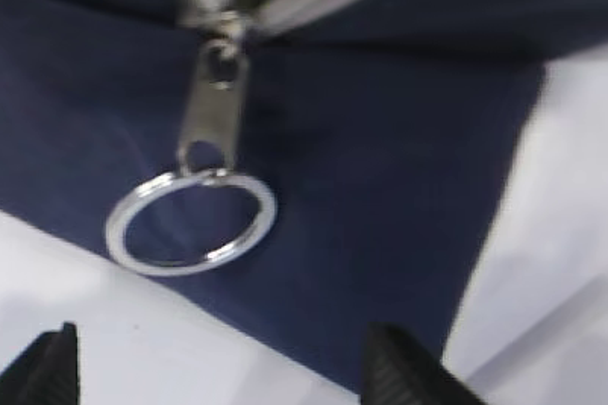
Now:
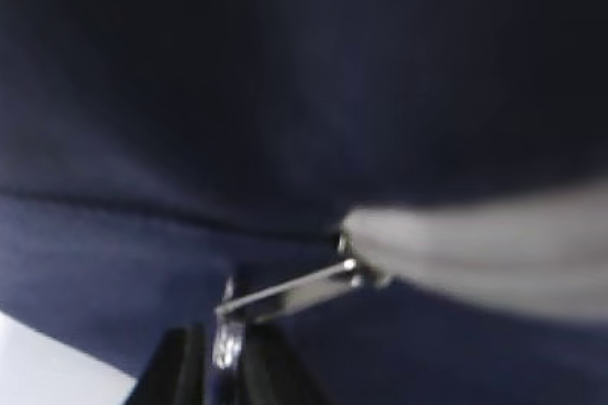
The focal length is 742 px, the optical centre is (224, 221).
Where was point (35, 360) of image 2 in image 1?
out of view
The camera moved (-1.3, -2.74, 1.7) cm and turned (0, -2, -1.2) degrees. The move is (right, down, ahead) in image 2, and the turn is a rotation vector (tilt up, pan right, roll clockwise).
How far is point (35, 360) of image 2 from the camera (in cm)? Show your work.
Match in image 1: out of view, so can't triangulate
Depth ≈ 17.7 cm
